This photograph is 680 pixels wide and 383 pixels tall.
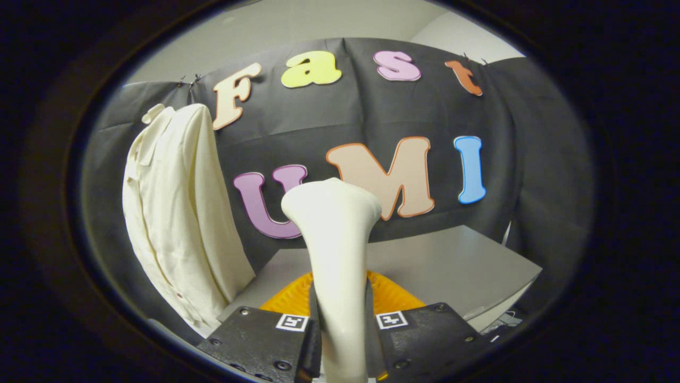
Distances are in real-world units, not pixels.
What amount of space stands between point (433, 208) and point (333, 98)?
0.552 metres

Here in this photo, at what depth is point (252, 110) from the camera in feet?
1.617

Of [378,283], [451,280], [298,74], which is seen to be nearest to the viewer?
[378,283]

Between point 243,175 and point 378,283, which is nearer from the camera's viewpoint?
point 378,283

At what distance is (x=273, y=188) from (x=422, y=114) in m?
0.591

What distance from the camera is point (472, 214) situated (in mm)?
539

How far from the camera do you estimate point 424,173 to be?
0.516 meters

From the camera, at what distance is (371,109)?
0.489 meters

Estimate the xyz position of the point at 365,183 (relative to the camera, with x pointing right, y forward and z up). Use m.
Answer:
(0.062, 0.526, 0.045)

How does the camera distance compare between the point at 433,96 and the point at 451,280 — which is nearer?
the point at 451,280

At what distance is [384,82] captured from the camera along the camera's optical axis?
0.471 m

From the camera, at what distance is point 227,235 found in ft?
0.748

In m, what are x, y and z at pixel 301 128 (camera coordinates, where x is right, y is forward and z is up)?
(-0.141, 0.502, 0.252)

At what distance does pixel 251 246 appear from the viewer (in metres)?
0.616

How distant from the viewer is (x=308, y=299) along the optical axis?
0.087 m

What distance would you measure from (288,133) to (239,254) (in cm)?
43.9

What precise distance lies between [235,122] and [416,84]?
0.710 metres
